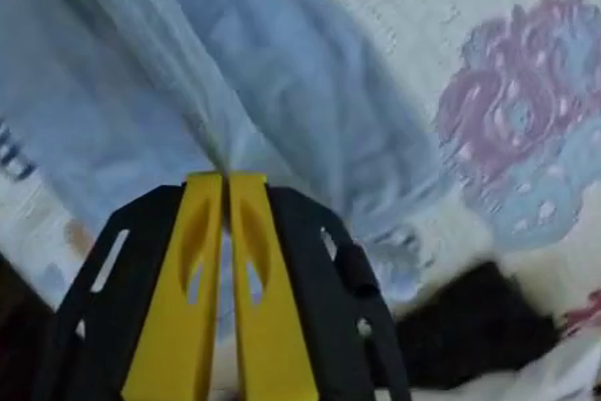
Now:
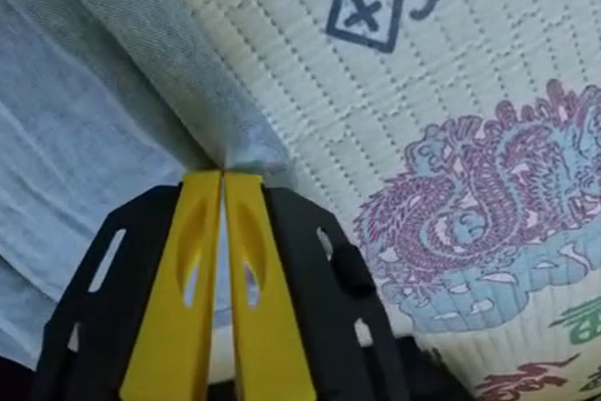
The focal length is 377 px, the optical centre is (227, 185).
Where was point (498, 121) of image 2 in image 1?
[516, 21]
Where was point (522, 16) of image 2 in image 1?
out of view
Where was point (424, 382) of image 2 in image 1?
[509, 313]
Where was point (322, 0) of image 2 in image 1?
out of view
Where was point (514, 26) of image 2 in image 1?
out of view
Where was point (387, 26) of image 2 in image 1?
out of view
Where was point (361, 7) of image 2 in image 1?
out of view
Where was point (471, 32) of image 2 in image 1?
out of view
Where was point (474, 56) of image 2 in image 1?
out of view
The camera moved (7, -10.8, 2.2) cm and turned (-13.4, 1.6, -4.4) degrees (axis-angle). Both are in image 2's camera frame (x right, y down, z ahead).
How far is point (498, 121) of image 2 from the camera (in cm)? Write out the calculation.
Match in image 1: (516, 21)
Lens distortion: too large to triangulate
Estimated depth ~ 14.9 cm
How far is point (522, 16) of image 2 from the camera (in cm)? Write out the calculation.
Match in image 1: out of view, so can't triangulate
Estimated depth ~ 11.9 cm
